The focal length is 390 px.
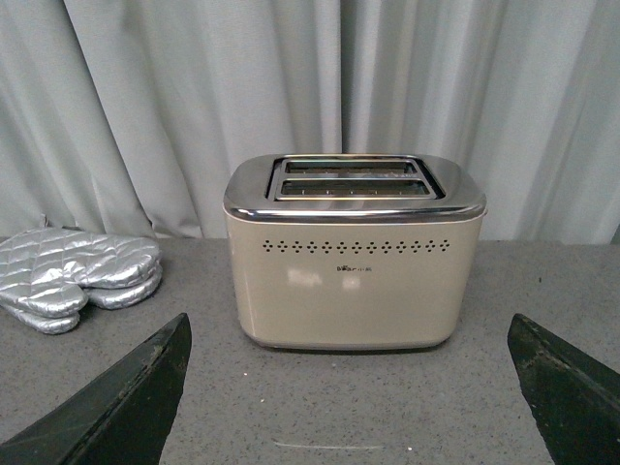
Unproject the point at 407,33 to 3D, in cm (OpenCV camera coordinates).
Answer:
(12.9, -27.3, 51.2)

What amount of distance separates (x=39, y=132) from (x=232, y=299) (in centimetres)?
37.6

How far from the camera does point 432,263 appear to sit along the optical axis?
36.1 cm

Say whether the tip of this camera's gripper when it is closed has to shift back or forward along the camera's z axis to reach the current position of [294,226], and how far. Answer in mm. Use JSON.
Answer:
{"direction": "forward", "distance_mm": 241}

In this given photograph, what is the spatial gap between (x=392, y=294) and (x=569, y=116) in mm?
396

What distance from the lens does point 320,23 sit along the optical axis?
481 mm

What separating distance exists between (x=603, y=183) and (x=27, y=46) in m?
0.83

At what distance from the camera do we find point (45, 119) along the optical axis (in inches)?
21.55

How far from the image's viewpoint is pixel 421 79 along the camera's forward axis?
1.812ft

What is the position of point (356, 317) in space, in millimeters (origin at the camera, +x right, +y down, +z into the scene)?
(47, 82, 395)

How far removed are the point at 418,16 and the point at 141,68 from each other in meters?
0.37

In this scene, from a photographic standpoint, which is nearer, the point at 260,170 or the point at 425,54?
the point at 260,170

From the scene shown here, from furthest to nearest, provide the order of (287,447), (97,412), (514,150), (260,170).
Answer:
(514,150) → (260,170) → (287,447) → (97,412)

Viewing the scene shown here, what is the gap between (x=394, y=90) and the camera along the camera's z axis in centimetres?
55.8

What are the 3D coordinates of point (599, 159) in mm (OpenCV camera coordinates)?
(440, -119, 583)

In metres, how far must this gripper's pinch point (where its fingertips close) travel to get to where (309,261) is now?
0.26

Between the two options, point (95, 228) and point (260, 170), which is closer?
point (260, 170)

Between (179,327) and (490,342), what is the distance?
441 millimetres

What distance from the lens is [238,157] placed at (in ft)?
1.85

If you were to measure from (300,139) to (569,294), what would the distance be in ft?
1.42

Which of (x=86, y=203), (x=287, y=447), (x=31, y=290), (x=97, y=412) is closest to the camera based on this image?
(x=97, y=412)

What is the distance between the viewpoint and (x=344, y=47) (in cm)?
51.5

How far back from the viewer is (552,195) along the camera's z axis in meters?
0.62

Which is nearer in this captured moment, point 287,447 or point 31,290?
point 287,447

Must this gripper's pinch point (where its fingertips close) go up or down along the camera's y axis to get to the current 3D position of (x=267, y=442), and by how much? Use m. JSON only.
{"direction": "down", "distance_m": 0.163}

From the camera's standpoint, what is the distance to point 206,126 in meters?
0.57

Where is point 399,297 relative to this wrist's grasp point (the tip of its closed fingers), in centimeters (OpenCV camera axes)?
(8.0, 3.8, 28.1)
